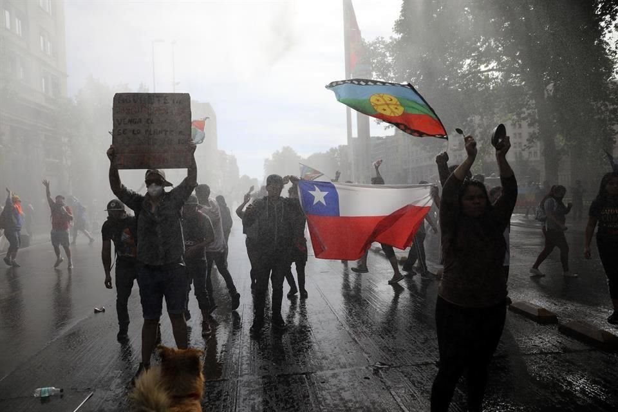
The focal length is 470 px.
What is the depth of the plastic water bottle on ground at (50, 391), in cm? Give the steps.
Opposite edges: (33, 394), (63, 390)
Real span ≈ 25.9 cm
Apparent span = sqrt((63 - 33)^2 + (394 - 390)^2) = 30 px
Distance = focal length * real span / apparent span = 470 * 25.9 / 30 = 405.8 cm
